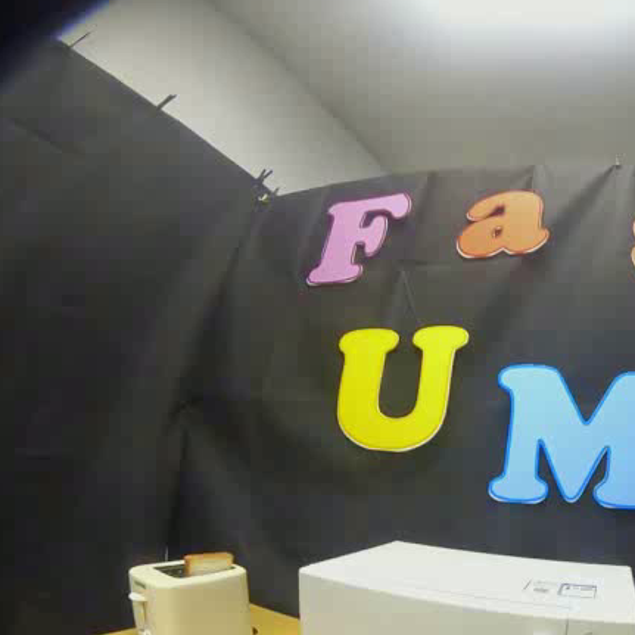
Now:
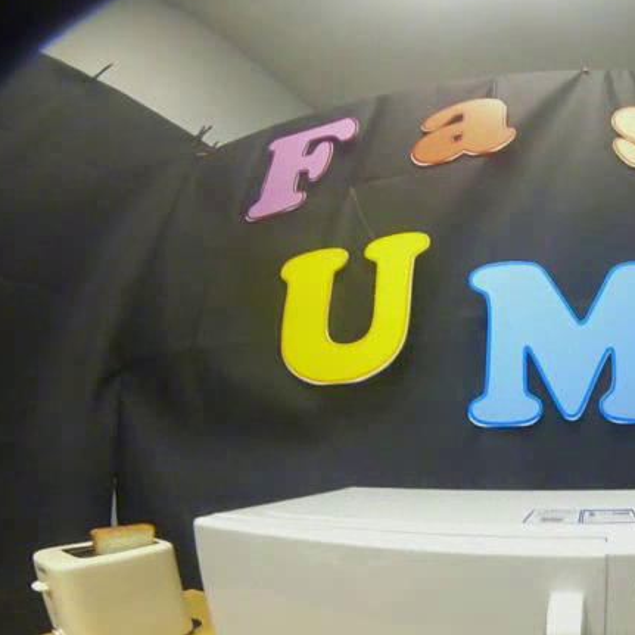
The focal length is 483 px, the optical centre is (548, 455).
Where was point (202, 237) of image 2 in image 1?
[266, 291]
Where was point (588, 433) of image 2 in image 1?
[583, 513]
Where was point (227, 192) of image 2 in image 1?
[289, 247]
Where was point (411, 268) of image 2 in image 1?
[452, 360]
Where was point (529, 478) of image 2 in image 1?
[533, 546]
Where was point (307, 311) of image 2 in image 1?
[361, 384]
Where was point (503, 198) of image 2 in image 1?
[532, 297]
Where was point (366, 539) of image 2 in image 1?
[425, 597]
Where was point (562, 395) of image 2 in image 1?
[564, 481]
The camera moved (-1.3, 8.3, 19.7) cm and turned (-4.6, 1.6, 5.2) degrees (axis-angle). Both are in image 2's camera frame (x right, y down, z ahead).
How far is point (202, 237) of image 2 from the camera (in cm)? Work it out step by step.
In image 1: (266, 291)
Lens distortion: too large to triangulate
Estimated depth ≈ 81.4 cm
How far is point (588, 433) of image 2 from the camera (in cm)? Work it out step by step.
In image 1: (583, 513)
Lens distortion: too large to triangulate
Estimated depth ≈ 71.8 cm
